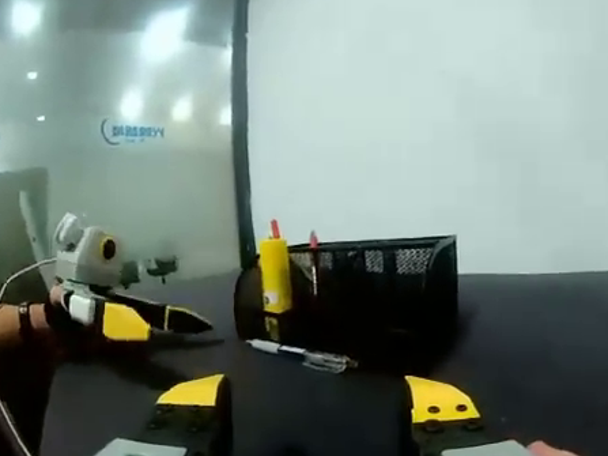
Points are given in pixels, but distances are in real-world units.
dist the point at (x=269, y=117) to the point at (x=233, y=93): 10.4 inches.
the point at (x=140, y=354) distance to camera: 10.5 inches.
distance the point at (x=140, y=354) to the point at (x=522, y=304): 18.6 inches.
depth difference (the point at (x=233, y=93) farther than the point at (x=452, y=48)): 23.2 inches.
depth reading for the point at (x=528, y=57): 14.9 inches.
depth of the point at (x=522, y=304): 11.2 inches.
